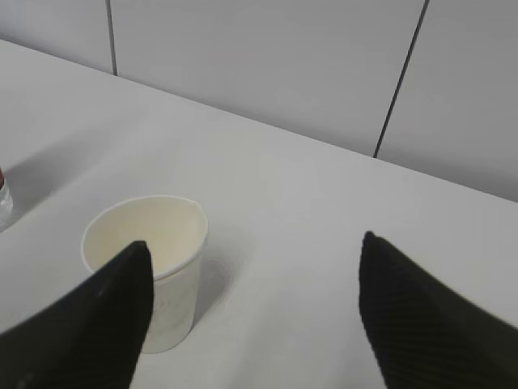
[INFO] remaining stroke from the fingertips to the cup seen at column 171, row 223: 14.3 centimetres
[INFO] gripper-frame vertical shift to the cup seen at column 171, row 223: down by 7.0 centimetres
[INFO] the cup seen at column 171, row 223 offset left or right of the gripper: left by 5.7 centimetres
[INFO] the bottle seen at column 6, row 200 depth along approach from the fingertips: 21.5 centimetres
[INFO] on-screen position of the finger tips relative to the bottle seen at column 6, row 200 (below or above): below
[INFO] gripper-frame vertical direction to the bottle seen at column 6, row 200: down
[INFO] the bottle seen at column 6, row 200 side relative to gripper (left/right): left
